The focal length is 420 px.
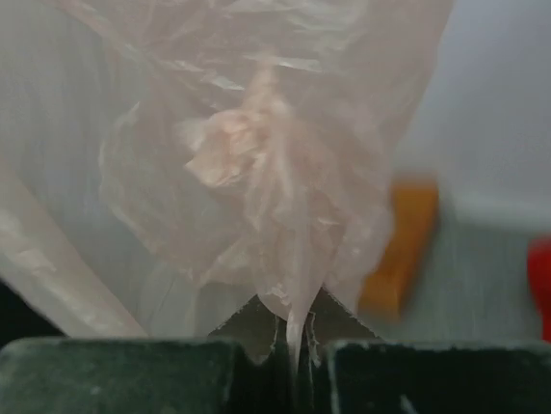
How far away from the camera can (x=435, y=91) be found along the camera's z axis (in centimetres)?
62.3

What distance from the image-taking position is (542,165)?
589mm

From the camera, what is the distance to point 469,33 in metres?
0.56

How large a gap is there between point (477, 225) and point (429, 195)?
94 millimetres

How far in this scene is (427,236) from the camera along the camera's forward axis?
66.0 cm

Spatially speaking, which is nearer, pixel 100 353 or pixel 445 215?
pixel 100 353

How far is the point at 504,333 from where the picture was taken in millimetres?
510

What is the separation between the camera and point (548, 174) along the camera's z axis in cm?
59.0

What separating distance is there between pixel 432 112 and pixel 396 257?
23.3 cm

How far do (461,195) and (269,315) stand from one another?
0.67 m

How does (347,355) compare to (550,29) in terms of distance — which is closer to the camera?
(347,355)

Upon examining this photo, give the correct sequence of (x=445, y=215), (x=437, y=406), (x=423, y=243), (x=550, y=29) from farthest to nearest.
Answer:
(x=445, y=215)
(x=423, y=243)
(x=550, y=29)
(x=437, y=406)

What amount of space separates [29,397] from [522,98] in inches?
26.17

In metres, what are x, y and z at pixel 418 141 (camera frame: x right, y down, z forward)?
(0.236, -0.108, 0.675)

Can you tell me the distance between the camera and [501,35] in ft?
1.78

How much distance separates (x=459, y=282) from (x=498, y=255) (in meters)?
0.09

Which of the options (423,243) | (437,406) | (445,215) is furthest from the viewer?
(445,215)

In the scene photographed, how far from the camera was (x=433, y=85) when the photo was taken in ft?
2.03

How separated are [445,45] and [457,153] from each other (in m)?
0.17

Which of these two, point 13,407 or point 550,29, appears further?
point 550,29

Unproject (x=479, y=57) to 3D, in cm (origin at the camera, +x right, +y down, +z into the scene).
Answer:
(28.5, -20.9, 56.8)

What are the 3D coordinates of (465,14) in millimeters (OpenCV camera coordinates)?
(258, -260, 553)

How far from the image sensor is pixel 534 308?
534 millimetres
